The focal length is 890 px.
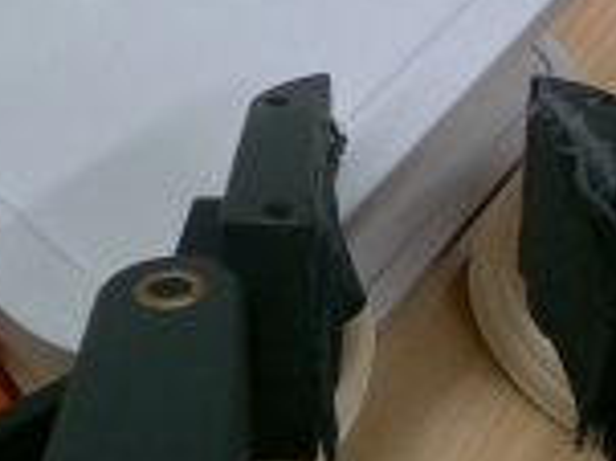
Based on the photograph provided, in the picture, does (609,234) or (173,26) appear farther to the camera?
(173,26)

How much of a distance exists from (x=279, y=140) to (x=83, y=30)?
4.9 centimetres

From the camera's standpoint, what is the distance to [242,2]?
0.129 m

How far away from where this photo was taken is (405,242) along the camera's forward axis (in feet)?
0.978

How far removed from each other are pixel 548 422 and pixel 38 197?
0.708ft

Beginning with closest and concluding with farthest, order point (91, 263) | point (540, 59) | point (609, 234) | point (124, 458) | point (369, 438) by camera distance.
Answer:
point (124, 458) → point (609, 234) → point (91, 263) → point (369, 438) → point (540, 59)

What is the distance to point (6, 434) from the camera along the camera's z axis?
72 mm

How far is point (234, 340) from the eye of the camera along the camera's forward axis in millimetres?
68

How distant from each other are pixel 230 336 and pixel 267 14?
73mm

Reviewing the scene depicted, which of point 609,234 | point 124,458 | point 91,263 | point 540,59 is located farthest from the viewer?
point 540,59

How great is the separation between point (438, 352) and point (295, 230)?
0.222 m

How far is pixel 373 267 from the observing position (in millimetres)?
292

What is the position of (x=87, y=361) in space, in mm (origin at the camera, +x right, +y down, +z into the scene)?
(-16, 9, 66)

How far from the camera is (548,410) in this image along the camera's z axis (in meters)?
0.283

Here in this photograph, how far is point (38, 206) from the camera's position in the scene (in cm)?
11.1

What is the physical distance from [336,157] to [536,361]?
0.198 m

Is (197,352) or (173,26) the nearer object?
(197,352)

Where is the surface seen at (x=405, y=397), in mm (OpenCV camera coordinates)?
(31, 52, 283)

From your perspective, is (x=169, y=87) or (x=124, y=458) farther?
(x=169, y=87)

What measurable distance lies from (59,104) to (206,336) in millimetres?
61

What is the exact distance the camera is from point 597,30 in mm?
367

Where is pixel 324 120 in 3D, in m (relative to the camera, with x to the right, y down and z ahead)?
(0.002, -0.012, 0.095)

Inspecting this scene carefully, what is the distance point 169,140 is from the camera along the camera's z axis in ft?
0.386
